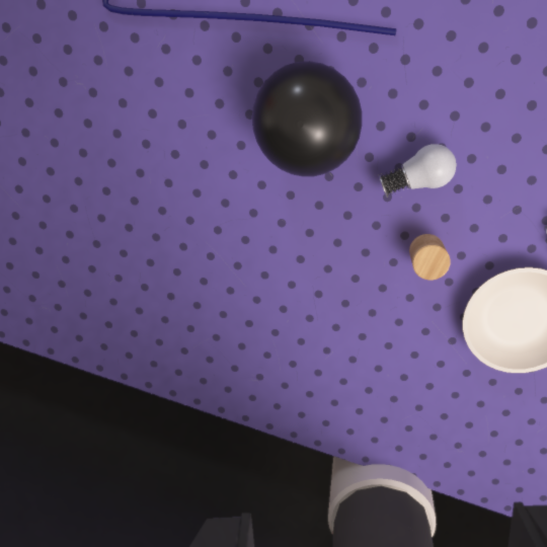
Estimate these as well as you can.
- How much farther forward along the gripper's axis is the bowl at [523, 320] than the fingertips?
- 26.7 centimeters.
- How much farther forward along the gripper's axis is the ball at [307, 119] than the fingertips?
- 22.1 centimeters.
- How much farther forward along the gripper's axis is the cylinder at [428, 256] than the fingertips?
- 25.1 centimeters.
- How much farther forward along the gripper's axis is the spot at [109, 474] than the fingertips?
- 29.5 centimeters.
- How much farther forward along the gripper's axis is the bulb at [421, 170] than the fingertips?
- 25.5 centimeters.
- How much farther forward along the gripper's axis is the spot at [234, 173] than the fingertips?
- 29.4 centimeters.
